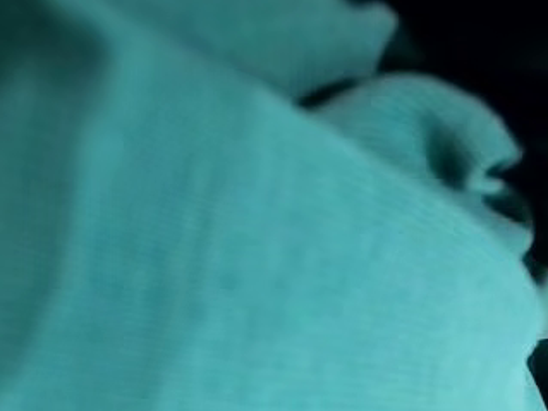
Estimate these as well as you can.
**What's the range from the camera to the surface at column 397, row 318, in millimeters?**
62 millimeters.

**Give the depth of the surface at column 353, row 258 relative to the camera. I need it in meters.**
0.060 meters.

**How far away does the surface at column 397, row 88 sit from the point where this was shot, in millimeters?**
66 millimeters.

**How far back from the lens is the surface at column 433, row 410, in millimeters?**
65 millimeters.

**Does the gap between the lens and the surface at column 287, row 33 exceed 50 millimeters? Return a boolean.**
True

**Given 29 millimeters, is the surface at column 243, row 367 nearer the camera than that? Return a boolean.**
False

